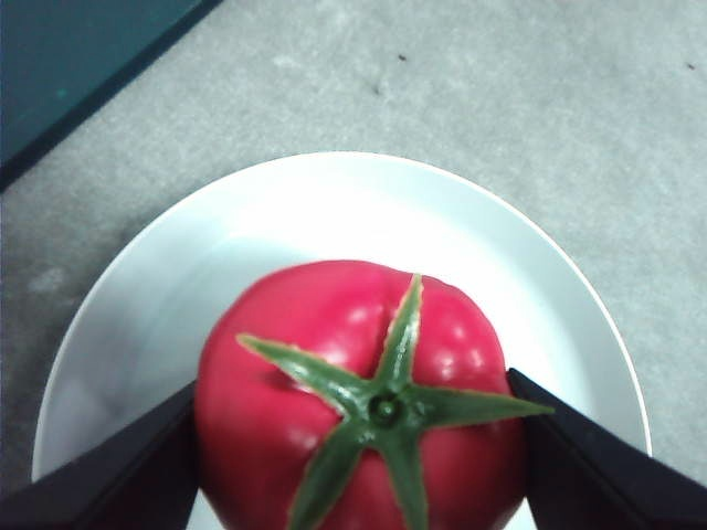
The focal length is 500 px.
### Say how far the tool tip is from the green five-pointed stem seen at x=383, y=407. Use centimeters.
The gap is 2.1 cm.

